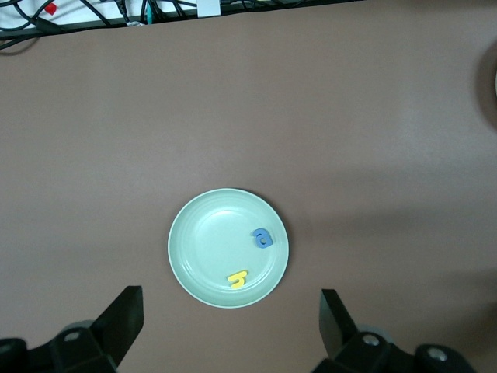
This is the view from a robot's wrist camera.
Query: Which way must you shift to be aligned with the green plate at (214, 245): left or right?
Result: Looks like left.
Query: Checking: how far is the green plate from my camera right now?
Result: Its depth is about 0.517 meters.
